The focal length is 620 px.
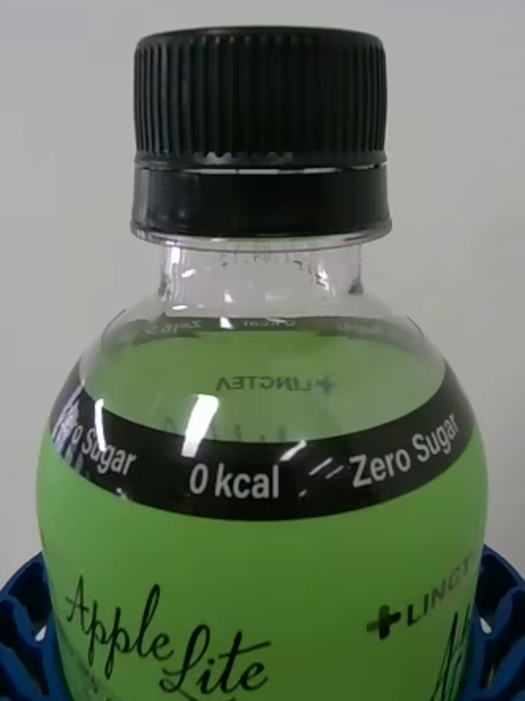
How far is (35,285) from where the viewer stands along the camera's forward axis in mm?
344

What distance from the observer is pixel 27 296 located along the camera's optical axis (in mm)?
352

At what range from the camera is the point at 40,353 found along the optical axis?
36.9cm

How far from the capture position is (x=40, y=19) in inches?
10.30

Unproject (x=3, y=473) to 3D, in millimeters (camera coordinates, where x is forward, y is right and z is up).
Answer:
(455, -188, -89)

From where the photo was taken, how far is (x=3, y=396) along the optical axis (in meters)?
0.412

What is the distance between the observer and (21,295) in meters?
0.355

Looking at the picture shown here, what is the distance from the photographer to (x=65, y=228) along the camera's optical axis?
31.1 centimetres

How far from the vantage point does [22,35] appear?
0.887 ft

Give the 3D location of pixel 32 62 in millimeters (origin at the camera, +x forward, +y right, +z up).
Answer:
(275, -105, 132)

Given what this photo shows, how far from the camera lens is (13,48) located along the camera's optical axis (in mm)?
276
